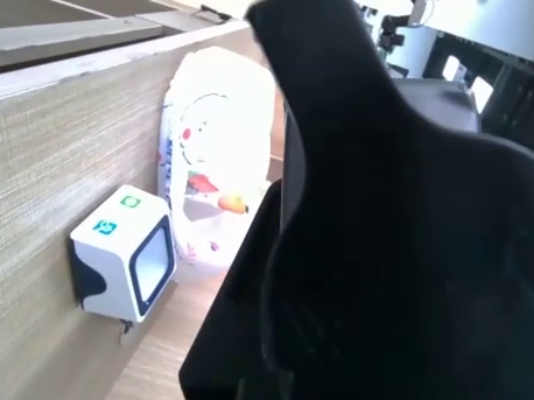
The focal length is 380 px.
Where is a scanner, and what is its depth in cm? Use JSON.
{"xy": [125, 268], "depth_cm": 36.3}
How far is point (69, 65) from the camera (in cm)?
28.9
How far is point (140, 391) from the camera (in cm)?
55.9
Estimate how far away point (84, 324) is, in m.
0.444
